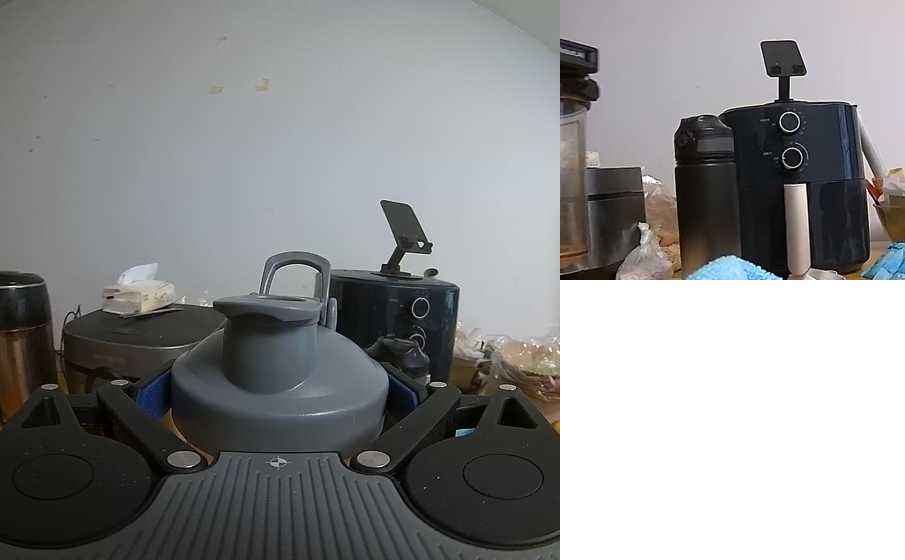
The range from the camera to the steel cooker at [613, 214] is 66.0 centimetres.
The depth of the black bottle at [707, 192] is 45.1 centimetres.
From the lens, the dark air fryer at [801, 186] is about 57.7 centimetres away.
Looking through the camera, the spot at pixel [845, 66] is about 109.6 centimetres away.
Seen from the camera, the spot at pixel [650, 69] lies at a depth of 115.7 centimetres.
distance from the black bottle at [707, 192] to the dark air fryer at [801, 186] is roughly 18.1 centimetres
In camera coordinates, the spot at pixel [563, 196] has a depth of 32.5 centimetres.
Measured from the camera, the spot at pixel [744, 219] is 64.1 centimetres away.
